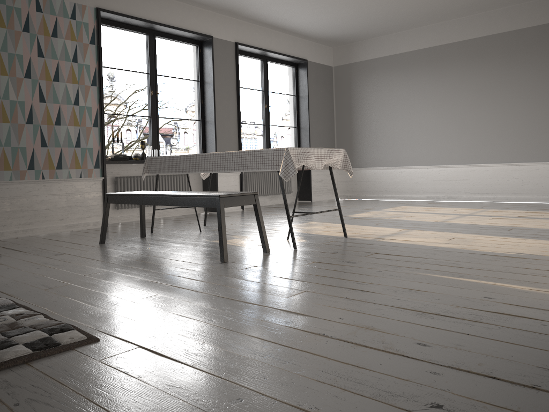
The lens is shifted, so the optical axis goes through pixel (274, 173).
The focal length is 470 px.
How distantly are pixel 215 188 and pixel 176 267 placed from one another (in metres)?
3.97

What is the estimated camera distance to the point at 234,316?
2016mm

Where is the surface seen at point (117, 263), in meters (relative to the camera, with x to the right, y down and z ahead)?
(-1.10, 0.63, 3.31)

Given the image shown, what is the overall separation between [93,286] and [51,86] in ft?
11.1

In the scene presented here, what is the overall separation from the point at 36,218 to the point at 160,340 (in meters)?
3.99

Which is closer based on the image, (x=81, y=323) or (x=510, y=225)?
(x=81, y=323)

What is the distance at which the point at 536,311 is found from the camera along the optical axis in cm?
196

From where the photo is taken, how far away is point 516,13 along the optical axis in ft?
23.7

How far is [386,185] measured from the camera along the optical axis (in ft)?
28.6

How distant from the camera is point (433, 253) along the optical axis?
3296 millimetres

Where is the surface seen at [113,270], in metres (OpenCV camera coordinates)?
(-1.04, 0.63, 3.08)

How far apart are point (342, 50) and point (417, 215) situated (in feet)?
15.1

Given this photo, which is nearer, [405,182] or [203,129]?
[203,129]

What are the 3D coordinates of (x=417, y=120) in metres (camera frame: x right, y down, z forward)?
(2.50, -0.92, 8.30)

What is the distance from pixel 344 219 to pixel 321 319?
12.4 ft

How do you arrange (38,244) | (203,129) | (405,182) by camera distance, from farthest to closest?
(405,182) → (203,129) → (38,244)

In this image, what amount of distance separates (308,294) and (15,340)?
1.26m

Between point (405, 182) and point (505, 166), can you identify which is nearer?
point (505, 166)

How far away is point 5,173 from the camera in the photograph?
489 centimetres

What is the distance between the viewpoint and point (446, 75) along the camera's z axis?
7.95 m

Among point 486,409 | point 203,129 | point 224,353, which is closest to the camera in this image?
point 486,409

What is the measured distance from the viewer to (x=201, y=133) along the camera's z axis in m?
7.12

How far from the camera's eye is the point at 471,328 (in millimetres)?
1775
